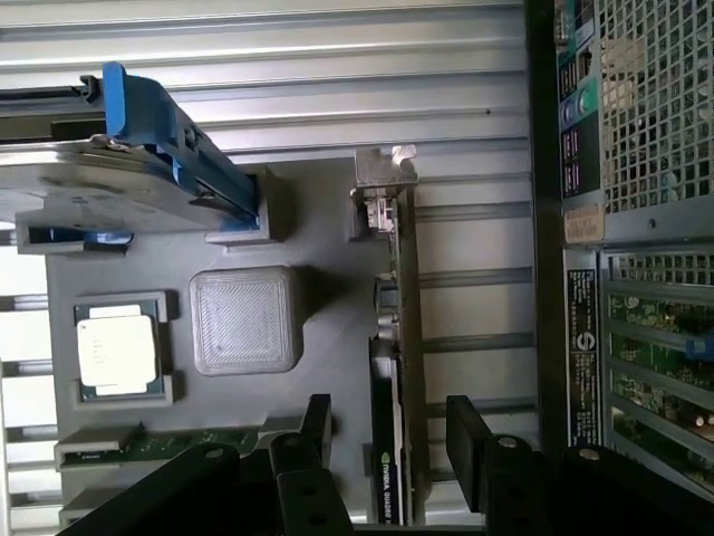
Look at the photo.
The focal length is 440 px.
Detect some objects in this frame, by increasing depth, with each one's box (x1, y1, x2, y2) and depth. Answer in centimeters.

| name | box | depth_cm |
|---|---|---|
| metal bracket with blue handle | [103, 63, 259, 228] | 9.9 |
| grey plastic box | [191, 266, 303, 376] | 11.5 |
| grey fixture board | [47, 159, 389, 508] | 25.5 |

